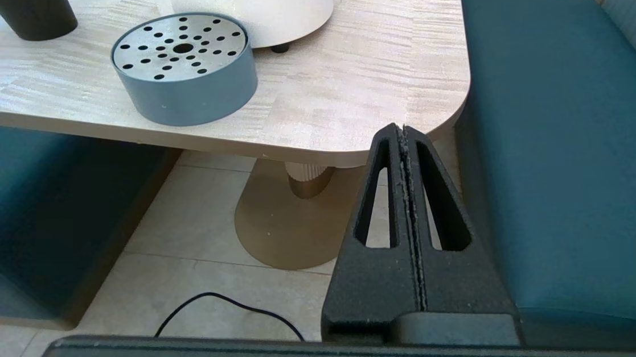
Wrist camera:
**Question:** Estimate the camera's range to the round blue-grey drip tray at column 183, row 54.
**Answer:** The camera sees the round blue-grey drip tray at column 183, row 54 at a depth of 34 centimetres.

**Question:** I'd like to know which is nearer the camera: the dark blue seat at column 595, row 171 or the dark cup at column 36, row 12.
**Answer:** Between the dark cup at column 36, row 12 and the dark blue seat at column 595, row 171, the nearer to the camera turns out to be the dark cup.

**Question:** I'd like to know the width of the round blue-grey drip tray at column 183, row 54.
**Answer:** The span of the round blue-grey drip tray at column 183, row 54 from edge to edge is 11 centimetres.

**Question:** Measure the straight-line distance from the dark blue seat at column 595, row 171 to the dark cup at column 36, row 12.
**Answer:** Straight-line distance, the dark blue seat at column 595, row 171 to the dark cup at column 36, row 12: 91 centimetres.

